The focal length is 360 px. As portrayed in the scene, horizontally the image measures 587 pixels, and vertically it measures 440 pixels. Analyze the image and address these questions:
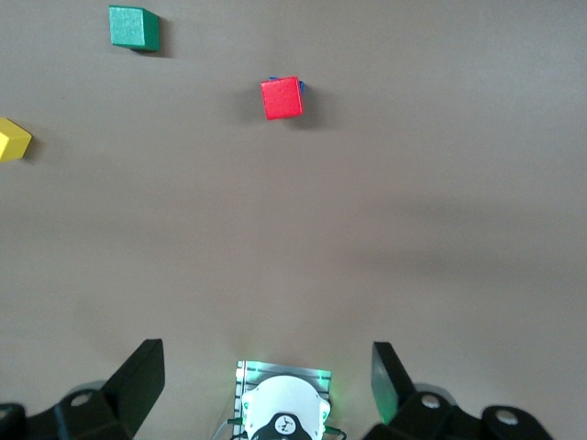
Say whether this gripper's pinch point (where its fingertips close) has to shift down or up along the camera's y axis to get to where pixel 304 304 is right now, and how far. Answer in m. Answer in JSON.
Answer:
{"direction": "down", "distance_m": 0.100}

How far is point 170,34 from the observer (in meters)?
0.54

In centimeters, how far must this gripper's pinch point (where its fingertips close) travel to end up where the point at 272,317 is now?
54.6

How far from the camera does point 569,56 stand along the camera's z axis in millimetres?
522

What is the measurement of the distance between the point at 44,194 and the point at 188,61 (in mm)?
356

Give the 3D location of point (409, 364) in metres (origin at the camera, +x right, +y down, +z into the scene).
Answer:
(0.231, 0.291, 0.717)

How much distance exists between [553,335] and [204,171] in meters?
0.72

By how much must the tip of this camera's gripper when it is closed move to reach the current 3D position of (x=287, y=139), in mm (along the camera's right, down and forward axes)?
(-3, -193, 417)

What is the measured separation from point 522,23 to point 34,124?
0.78 m

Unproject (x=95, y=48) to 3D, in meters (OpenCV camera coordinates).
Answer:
(-0.311, -0.270, 0.547)

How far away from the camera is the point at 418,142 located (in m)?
0.57

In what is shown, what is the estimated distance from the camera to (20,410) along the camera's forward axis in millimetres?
112

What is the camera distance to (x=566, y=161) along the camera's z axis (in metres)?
0.57

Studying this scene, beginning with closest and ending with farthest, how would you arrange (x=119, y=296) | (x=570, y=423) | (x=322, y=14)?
(x=322, y=14), (x=119, y=296), (x=570, y=423)

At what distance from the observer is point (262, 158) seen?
59.2 centimetres

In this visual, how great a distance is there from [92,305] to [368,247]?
553 millimetres

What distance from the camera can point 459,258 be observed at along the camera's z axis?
637 mm

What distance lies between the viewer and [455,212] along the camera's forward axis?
60.8 centimetres

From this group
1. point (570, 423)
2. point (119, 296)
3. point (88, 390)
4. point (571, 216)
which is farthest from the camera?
point (570, 423)

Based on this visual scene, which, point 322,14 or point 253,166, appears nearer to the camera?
point 322,14

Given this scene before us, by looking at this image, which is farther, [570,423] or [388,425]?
[570,423]

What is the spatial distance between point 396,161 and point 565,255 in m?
0.35

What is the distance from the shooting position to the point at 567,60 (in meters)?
0.52

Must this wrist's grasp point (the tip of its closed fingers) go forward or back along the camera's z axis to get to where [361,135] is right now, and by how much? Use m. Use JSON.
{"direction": "forward", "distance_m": 0.409}

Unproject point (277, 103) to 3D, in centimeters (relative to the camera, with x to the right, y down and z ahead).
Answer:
(-2.5, -15.9, 47.7)

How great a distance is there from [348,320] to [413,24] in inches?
20.36
